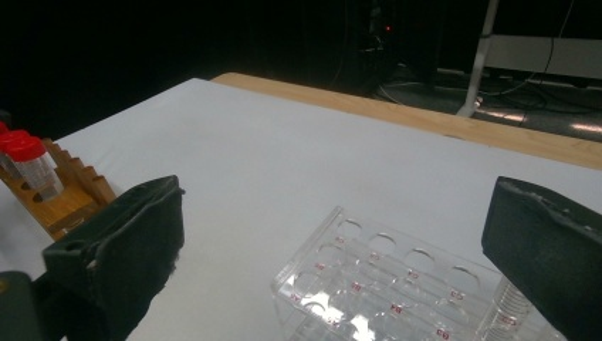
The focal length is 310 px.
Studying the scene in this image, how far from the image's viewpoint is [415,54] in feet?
5.96

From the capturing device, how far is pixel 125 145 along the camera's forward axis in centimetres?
48.1

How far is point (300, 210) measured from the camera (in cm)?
32.9

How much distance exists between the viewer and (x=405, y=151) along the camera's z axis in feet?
1.29

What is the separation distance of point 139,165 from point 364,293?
14.81 inches

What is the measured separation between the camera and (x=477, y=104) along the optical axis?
1652 millimetres

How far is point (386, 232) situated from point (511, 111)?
1.76 meters

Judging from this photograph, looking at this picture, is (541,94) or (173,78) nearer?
(173,78)

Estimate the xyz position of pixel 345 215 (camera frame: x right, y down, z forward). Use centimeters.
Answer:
(3.3, 3.2, 22.0)

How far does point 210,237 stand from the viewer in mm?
311

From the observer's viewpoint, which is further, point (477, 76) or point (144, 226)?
point (477, 76)

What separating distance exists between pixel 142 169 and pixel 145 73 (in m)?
0.88

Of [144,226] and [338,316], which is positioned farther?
[338,316]

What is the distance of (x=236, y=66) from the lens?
1592 mm

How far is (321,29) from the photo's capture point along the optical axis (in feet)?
4.91

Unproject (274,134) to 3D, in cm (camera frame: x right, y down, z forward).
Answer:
(-3.7, -5.4, 46.0)

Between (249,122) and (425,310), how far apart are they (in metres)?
0.40
